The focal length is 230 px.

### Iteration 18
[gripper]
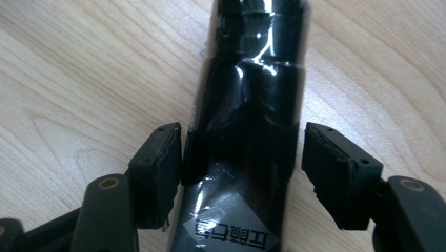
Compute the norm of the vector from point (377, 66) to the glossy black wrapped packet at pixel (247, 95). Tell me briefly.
~83 mm
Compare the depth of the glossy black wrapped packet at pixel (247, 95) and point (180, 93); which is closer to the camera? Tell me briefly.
the glossy black wrapped packet at pixel (247, 95)

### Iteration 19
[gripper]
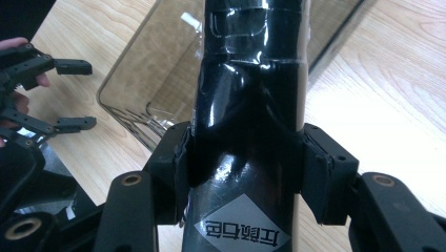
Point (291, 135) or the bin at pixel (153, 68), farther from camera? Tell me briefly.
The bin at pixel (153, 68).
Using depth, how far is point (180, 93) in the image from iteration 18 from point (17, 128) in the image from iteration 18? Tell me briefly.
Around 82 mm.
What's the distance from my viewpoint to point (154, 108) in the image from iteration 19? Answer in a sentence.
The camera is 289 mm from point (154, 108) in the image from iteration 19.
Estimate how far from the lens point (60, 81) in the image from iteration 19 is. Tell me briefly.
Roughly 349 mm from the viewpoint.
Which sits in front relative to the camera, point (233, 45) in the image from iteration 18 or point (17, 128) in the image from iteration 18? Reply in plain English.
Point (233, 45) in the image from iteration 18, by the look of it.
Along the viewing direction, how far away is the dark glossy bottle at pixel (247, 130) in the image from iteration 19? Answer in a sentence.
I'd say 77 mm.
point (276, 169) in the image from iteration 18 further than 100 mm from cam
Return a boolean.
false
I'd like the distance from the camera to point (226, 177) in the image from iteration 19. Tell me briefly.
Somewhere near 79 mm.
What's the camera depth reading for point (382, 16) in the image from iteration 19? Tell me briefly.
Close to 221 mm.
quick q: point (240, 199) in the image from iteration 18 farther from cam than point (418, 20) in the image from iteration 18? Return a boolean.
false
